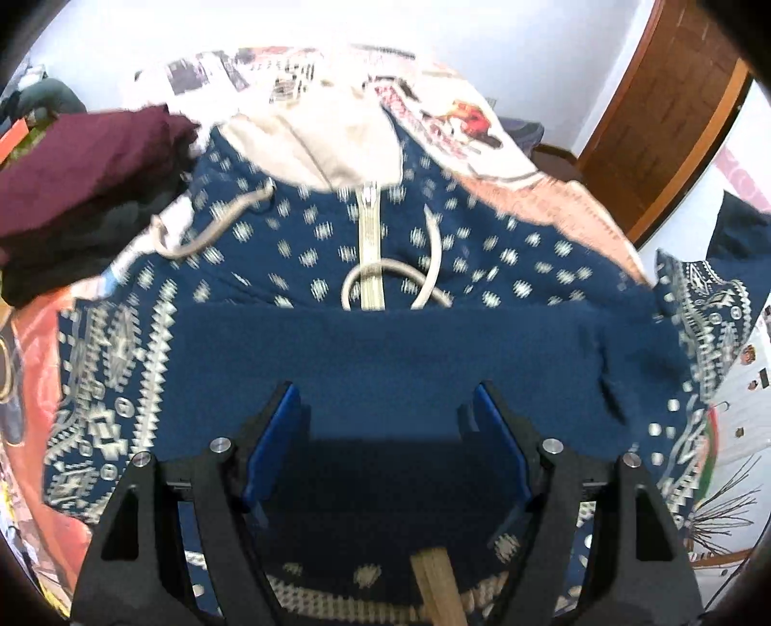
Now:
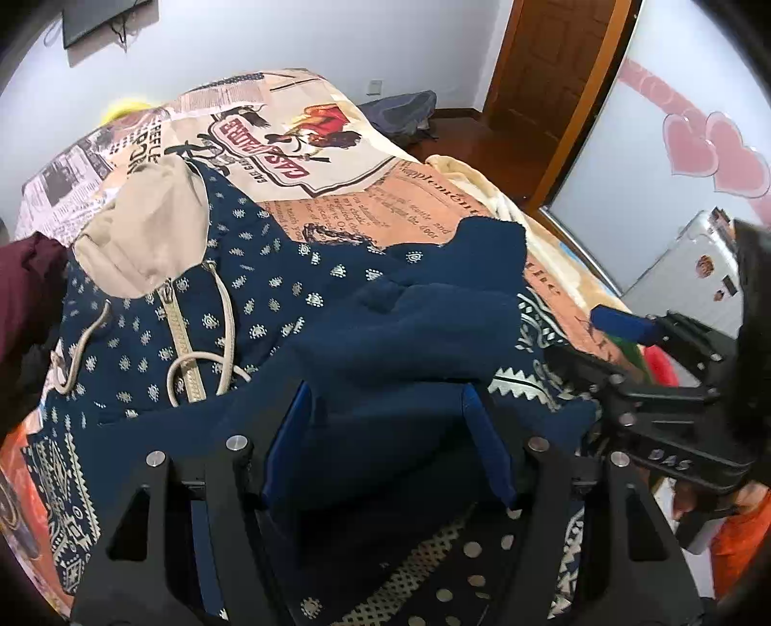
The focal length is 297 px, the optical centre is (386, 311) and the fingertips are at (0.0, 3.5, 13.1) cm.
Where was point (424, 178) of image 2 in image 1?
[574, 197]
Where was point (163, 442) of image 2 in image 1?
[337, 348]
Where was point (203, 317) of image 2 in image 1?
[412, 230]
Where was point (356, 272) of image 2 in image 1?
[548, 247]
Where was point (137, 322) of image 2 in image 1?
[312, 214]
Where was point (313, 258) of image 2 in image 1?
[510, 224]
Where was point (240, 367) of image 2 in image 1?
[440, 291]
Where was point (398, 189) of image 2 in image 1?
[552, 199]
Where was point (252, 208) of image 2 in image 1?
[434, 163]
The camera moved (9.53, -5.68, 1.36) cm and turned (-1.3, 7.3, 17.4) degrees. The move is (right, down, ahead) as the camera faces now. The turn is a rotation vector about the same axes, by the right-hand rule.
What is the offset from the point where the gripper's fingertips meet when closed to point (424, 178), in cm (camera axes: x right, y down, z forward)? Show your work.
In image 1: (574, 197)
Lens distortion: too large to triangulate
Depth ≈ 29.1 cm
Right of the camera ≈ 4.0 cm
Down from the camera ≈ -14.1 cm
Offset = (right, down, depth) - fingertips = (4.0, -14.1, 29.1) - (0.0, 3.5, 13.1) = (4.0, -17.6, 16.0) cm
Between the fingers? no
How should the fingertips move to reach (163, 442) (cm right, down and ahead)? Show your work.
In image 1: (337, 348)
Lens distortion: too large to triangulate
Depth ≈ 12.3 cm
Right of the camera ≈ -13.0 cm
Down from the camera ≈ 7.7 cm
Offset = (right, down, depth) - fingertips = (-13.0, 7.7, 12.3) - (0.0, 3.5, 13.1) = (-13.0, 4.2, -0.8) cm
Between the fingers? no
